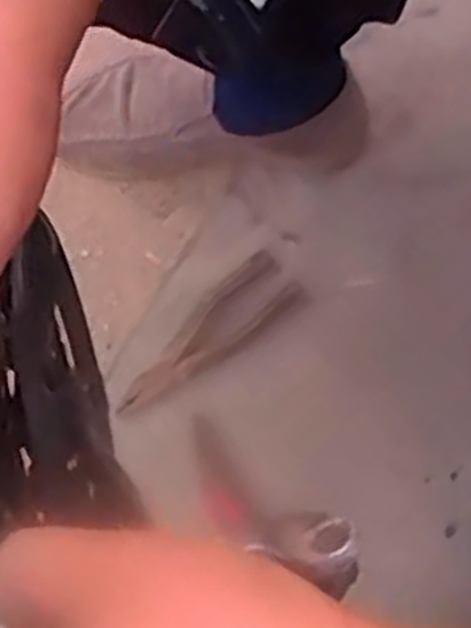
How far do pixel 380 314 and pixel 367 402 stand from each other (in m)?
0.069

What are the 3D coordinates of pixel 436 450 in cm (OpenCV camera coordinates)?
(15.2, 10.4, 74.3)

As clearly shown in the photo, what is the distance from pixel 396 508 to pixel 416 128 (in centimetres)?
30.1

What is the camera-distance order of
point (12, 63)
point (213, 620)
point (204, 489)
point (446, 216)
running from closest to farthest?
point (213, 620) → point (12, 63) → point (204, 489) → point (446, 216)

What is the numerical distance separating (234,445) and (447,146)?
293 mm

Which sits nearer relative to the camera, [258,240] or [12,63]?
[12,63]

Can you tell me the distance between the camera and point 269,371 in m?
0.738

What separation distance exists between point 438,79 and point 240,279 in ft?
0.744

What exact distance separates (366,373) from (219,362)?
113 mm

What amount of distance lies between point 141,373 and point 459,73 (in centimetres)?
34.7

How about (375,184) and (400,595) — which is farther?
(375,184)

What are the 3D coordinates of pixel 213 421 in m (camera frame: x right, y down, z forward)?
(-0.016, 0.080, 0.718)

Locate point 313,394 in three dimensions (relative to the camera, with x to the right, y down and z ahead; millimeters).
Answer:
(59, 61, 738)

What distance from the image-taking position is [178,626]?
0.222 m

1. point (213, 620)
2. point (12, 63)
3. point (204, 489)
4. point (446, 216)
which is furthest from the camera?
point (446, 216)

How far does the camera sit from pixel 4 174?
0.849 ft

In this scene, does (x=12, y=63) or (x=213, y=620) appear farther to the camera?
(x=12, y=63)

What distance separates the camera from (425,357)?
750mm

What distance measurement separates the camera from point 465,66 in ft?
2.581

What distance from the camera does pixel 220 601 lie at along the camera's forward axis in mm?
224

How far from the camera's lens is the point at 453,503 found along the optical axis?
0.732 m

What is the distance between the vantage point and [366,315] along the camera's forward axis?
757 millimetres

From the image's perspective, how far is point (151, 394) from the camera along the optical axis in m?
0.728
